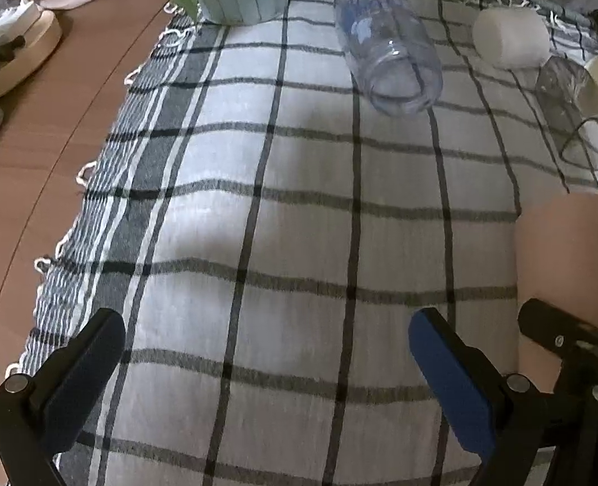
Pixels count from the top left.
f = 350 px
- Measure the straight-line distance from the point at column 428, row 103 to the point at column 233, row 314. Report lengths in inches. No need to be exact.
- 8 in
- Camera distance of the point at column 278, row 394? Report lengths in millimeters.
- 165 mm
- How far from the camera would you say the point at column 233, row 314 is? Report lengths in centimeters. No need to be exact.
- 18 cm
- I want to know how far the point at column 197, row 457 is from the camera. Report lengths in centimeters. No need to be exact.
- 15 cm
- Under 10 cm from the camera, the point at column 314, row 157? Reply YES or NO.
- NO
